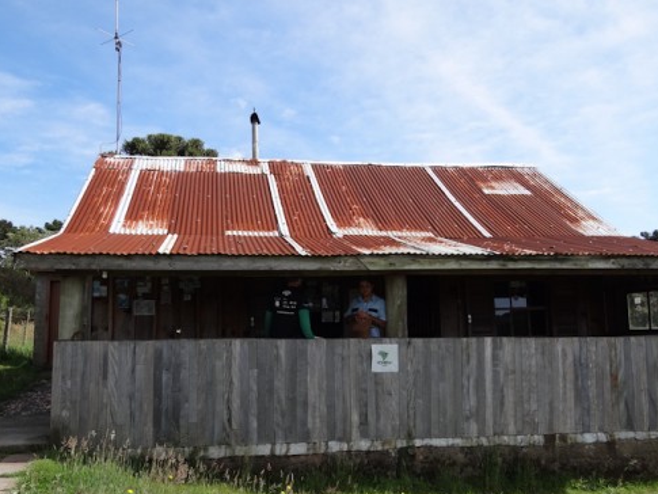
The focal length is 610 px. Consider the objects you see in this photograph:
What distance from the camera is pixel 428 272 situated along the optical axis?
7857 millimetres

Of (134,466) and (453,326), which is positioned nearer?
(134,466)

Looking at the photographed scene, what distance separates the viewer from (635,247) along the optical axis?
341 inches

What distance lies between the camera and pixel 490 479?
7.45m

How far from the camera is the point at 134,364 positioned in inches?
274

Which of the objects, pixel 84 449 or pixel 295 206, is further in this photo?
pixel 295 206

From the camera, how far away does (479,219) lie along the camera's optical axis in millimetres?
10323

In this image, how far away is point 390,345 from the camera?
752 cm

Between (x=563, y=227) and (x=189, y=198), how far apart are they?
6293 millimetres

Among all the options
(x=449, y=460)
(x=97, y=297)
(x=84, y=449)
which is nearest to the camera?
(x=84, y=449)

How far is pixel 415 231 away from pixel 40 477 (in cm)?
620

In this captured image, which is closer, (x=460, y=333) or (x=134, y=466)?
(x=134, y=466)

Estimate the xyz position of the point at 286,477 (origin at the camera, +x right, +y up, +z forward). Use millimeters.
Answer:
(-488, -2655, 7062)

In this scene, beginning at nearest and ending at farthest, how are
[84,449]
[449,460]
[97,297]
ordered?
[84,449], [449,460], [97,297]

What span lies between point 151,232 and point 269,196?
8.57 feet

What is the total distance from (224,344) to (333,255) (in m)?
1.66

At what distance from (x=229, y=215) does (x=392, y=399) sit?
4068 millimetres

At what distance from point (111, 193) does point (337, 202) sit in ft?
12.6

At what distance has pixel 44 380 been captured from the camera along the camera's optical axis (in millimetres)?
12559

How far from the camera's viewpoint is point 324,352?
7366 mm

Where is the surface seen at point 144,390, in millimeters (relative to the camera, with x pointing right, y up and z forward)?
(-2108, -1634, 6932)

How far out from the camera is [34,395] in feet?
34.7

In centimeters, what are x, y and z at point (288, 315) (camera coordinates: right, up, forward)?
(-52, -87, 778)
